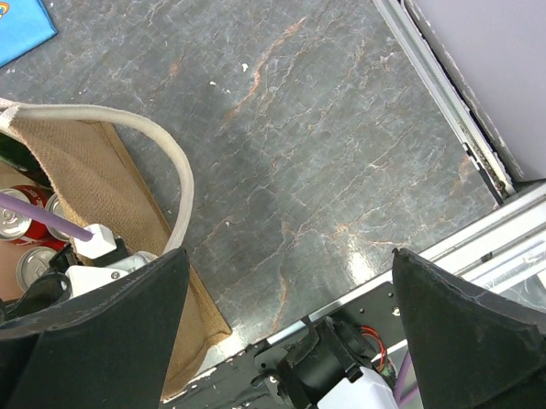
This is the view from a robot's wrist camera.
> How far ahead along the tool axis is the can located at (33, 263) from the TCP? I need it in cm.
Estimated 11.3 cm.
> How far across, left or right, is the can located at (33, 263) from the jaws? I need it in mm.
Just about 261 mm to the left.
